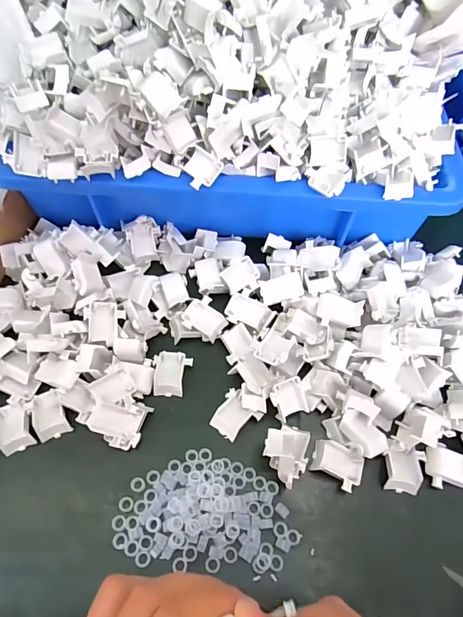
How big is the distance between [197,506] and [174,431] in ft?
0.179

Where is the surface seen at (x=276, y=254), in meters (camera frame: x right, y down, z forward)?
(0.038, -0.046, 0.345)

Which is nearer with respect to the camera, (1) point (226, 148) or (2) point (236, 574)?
(2) point (236, 574)

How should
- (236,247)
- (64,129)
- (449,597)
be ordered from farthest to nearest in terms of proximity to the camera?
(236,247)
(64,129)
(449,597)

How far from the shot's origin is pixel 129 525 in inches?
10.15

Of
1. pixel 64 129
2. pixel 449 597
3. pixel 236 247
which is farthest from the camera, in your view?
pixel 236 247

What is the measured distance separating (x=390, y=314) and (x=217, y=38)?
235mm

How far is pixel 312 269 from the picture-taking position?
343mm

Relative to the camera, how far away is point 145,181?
30.7 cm

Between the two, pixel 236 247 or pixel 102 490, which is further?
pixel 236 247

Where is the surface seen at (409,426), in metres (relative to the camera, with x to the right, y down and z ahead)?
(0.125, 0.084, 0.291)

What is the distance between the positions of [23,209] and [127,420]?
21.0 centimetres

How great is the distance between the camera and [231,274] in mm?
332

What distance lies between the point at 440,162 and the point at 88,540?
37.2 cm

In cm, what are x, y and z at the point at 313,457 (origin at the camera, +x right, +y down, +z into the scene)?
(5.7, 10.4, 28.6)

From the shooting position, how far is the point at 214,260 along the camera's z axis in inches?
13.85

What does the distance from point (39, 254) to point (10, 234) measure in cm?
4.0

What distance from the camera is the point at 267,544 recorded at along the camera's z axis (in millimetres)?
255

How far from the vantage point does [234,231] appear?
36.9 cm

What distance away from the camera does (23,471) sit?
0.278 meters

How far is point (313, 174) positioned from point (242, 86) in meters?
0.079

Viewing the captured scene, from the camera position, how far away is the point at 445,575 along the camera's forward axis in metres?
0.253

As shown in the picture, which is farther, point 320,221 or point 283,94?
point 320,221
